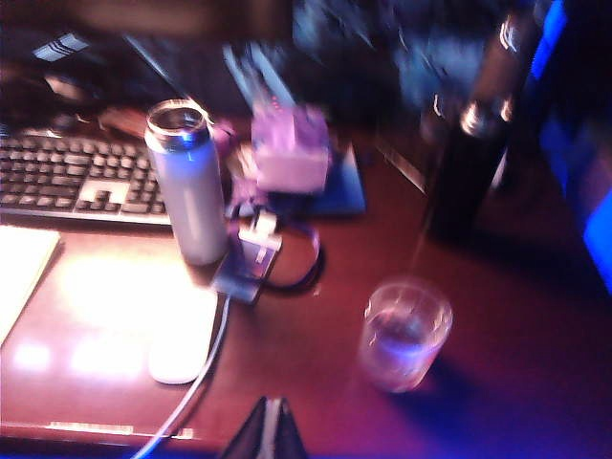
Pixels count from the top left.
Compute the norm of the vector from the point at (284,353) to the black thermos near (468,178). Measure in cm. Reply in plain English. The estimated distance from the black thermos near (468,178) to the point at (284,353) is 29.7 centimetres.
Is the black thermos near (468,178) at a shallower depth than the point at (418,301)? Nope.
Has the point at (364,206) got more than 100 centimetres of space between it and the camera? Nope.
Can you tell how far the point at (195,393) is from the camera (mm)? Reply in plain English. The point at (195,393) appears at a camera distance of 447 millimetres.
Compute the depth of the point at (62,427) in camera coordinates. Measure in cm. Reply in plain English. The point at (62,427) lies at roughly 41.9 centimetres from the camera.
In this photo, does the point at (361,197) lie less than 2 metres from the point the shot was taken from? Yep.
